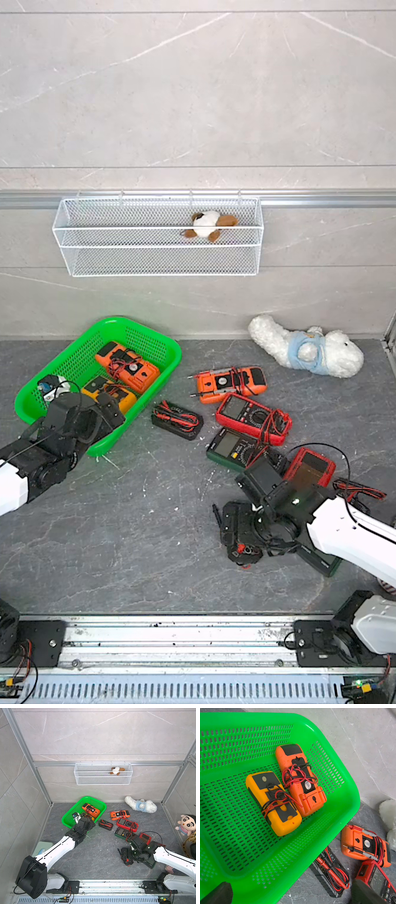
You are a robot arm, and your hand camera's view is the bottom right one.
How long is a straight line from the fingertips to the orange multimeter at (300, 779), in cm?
approx. 24.0 centimeters
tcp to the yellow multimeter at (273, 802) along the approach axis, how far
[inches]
approx. 6.7 inches
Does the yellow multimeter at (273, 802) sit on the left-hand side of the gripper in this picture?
yes
